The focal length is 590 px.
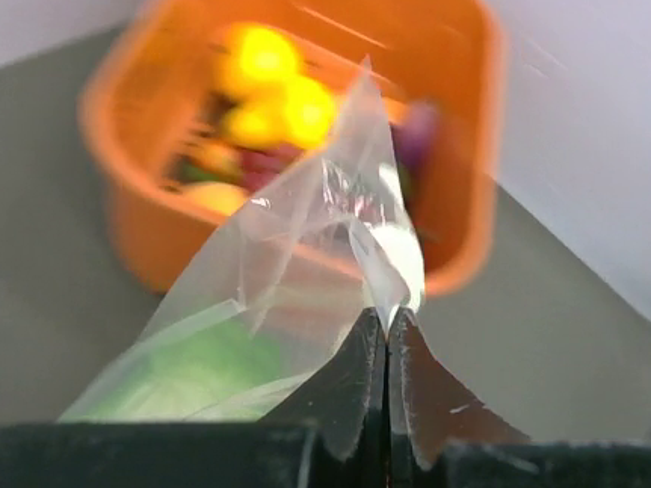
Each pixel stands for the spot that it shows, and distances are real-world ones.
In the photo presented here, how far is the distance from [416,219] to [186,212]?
0.721 ft

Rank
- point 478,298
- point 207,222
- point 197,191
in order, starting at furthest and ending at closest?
point 478,298 → point 197,191 → point 207,222

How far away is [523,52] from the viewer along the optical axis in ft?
2.088

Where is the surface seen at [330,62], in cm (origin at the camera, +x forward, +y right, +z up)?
(68.6, 0.6, 20.9)

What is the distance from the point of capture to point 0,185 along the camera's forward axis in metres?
0.509

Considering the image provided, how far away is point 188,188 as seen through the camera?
18.08 inches

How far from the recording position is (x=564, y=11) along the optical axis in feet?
1.919

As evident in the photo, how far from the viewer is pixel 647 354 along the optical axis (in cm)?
64.9

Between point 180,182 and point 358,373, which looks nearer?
point 358,373

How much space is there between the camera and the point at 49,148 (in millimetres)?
540

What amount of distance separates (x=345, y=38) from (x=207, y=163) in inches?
11.37

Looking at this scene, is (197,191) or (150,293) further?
(150,293)

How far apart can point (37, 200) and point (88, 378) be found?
0.161m

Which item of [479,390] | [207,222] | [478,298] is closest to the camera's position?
[207,222]

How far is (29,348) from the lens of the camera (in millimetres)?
451

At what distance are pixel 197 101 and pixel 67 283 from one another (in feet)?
0.652

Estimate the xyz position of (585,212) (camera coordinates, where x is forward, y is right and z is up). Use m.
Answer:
(0.693, 0.317, 0.039)

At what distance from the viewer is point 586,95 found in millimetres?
617

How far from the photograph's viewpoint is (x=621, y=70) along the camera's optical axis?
579 millimetres

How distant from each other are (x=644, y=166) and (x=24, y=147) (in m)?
0.614

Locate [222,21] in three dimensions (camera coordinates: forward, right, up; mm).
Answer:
(622, -105, 230)

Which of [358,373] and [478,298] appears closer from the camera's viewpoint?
[358,373]

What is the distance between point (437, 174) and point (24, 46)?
41.2 centimetres
